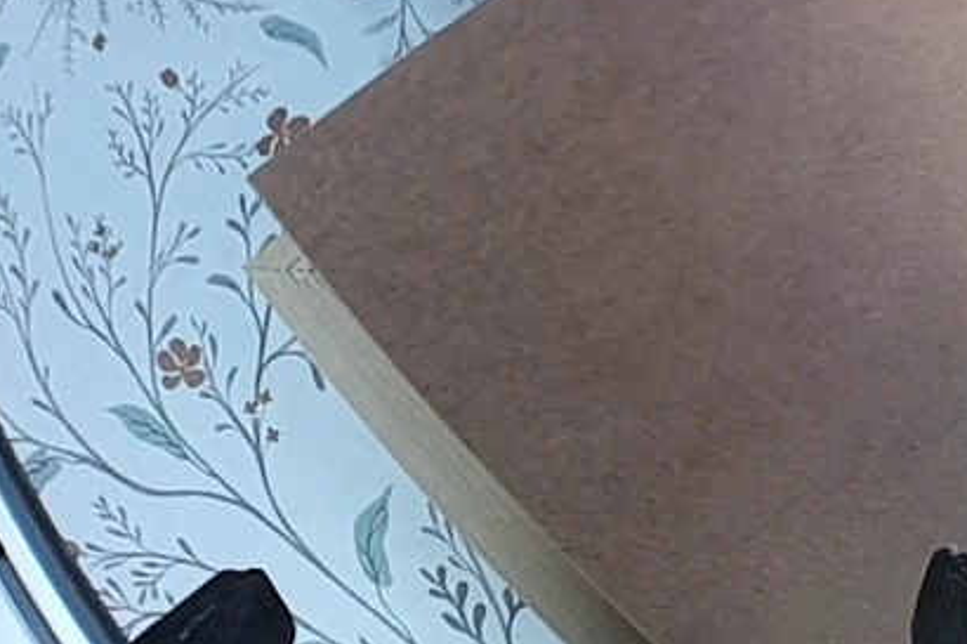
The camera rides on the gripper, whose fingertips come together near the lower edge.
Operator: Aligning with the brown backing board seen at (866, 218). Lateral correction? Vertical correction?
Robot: 1.8 inches to the right, 1.2 inches up
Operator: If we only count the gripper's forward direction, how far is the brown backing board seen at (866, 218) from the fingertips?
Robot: 2.1 inches
